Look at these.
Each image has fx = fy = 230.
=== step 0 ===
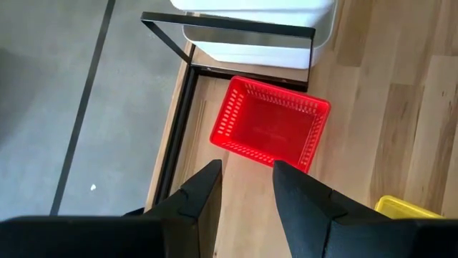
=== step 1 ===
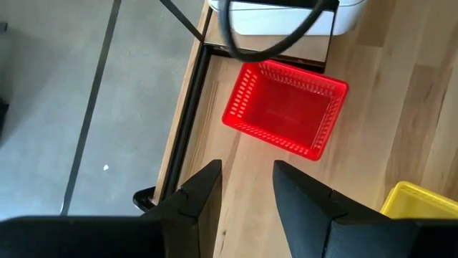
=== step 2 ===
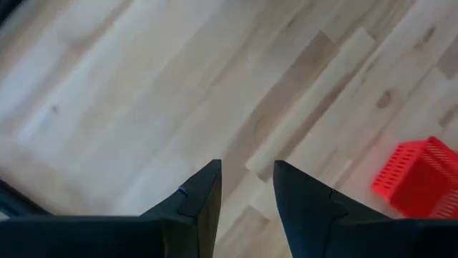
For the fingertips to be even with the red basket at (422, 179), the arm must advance 0.188 m.
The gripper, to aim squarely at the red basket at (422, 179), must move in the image down.
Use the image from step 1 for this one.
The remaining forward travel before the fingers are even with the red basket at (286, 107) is 0.273 m.
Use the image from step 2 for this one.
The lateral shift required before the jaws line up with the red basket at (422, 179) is 0.263 m to the right.
